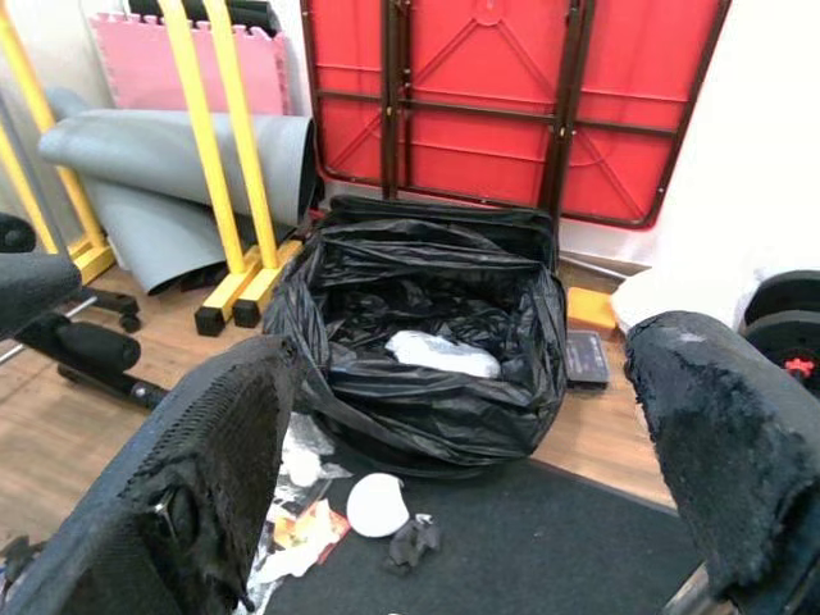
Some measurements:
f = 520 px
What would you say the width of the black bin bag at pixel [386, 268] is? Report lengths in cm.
49.0 centimetres
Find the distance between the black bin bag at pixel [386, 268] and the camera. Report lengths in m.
0.962 metres
